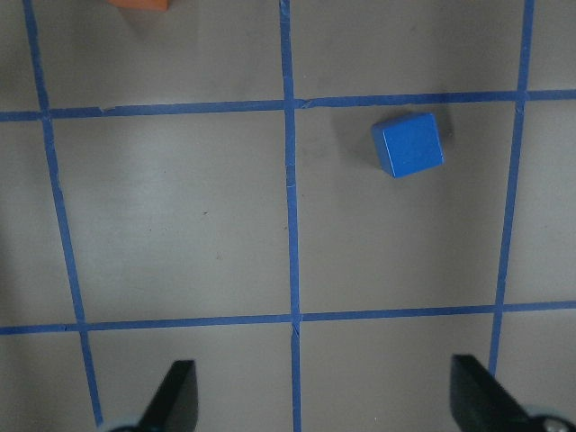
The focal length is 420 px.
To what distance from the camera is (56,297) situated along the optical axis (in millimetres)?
470

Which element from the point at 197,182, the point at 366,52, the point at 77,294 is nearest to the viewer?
the point at 366,52

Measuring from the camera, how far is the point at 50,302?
472 mm

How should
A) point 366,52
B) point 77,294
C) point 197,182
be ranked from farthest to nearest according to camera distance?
point 77,294, point 197,182, point 366,52

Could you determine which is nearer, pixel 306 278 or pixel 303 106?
pixel 303 106

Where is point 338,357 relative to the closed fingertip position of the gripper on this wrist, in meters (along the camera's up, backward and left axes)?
(-0.114, -0.341, -0.044)

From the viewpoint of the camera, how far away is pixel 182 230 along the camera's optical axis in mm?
455

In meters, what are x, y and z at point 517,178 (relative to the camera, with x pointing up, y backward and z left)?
(0.037, -0.450, -0.243)

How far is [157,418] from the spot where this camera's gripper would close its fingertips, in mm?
69

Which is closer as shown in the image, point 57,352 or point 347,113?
point 347,113

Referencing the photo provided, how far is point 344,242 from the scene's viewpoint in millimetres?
464

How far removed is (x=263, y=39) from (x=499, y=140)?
0.27m

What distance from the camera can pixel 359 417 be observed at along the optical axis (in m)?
0.52

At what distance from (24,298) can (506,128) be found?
0.56 m

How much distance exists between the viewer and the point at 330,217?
0.46m

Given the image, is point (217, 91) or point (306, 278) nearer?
point (217, 91)

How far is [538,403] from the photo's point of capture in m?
0.53

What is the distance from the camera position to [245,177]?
1.449 feet

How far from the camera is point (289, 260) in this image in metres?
0.47

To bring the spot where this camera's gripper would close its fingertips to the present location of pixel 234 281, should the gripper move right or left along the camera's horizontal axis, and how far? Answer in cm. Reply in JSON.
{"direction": "left", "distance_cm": 7.8}

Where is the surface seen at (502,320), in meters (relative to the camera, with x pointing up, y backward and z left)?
(-0.128, -0.494, -0.249)

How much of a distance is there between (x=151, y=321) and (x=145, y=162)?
0.608 ft

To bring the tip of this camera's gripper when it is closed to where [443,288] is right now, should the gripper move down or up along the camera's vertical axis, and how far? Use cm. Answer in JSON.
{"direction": "down", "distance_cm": 2.7}

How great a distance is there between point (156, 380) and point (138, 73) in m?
0.35

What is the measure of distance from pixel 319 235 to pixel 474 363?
32.7cm

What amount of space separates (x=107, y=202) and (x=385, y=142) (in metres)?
0.29

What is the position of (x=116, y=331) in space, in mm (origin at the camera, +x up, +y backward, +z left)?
(-138, -483, 206)
